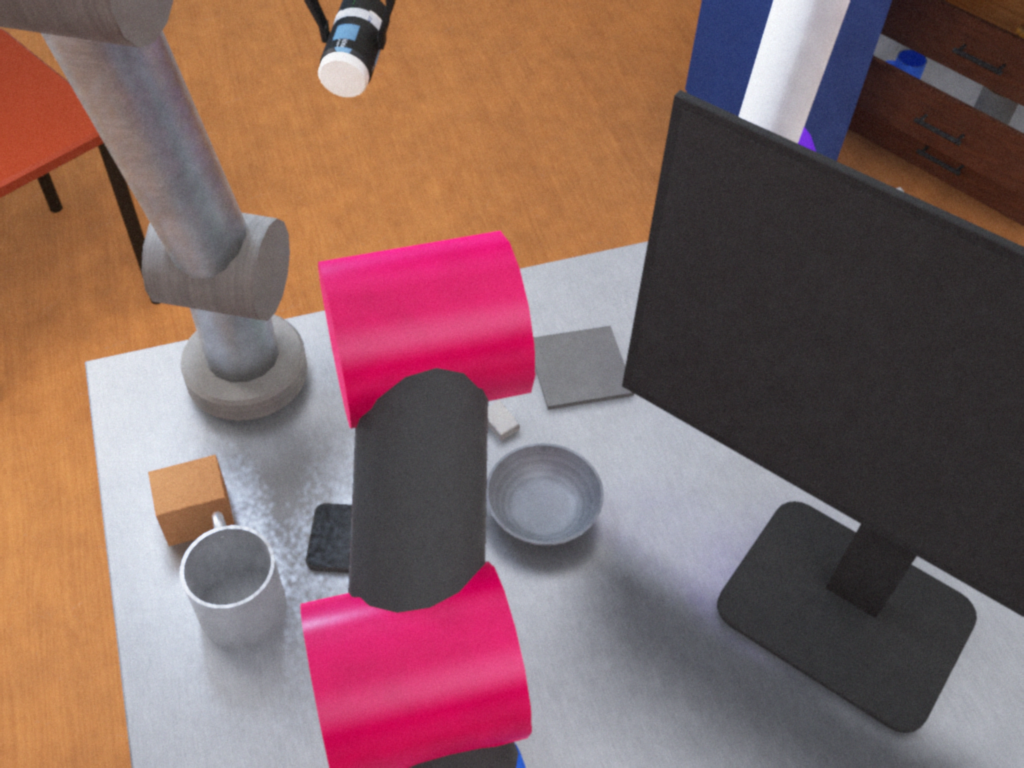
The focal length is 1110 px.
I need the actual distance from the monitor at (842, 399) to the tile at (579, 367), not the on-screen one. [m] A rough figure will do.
Looks like 0.4 metres.

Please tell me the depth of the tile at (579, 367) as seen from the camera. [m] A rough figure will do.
Around 1.3 metres.

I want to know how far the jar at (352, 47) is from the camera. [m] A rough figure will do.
The depth is 1.4 metres.

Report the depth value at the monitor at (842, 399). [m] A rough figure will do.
Its depth is about 0.9 metres.

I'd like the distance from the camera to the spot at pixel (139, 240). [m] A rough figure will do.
Estimated at 2.2 metres.

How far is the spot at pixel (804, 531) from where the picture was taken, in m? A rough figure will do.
Its depth is about 1.1 metres.

